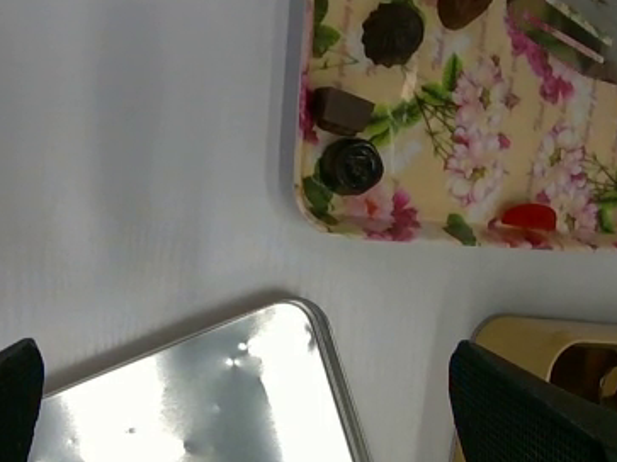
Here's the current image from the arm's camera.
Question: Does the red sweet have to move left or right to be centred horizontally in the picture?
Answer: left

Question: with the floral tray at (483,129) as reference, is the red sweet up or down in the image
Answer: down

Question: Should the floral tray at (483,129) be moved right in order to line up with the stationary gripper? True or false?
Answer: false

